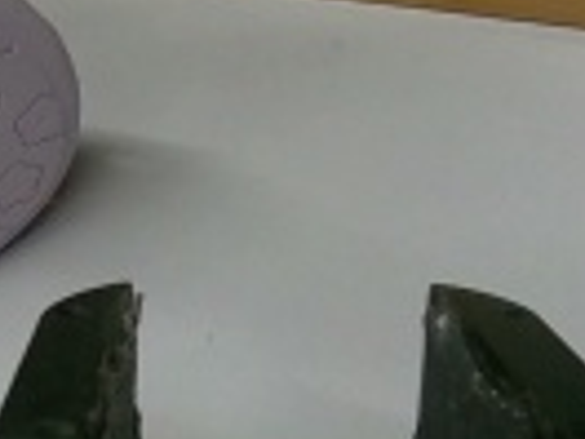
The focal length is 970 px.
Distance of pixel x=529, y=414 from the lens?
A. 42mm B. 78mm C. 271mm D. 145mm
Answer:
B.
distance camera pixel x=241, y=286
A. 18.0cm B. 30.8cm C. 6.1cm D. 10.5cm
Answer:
A.
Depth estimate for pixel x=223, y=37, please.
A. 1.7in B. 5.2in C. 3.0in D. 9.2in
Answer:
D.
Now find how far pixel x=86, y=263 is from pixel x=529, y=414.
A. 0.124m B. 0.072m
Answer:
A.
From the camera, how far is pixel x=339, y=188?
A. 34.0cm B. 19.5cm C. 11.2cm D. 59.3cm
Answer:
B.
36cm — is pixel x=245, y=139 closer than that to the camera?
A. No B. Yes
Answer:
B.
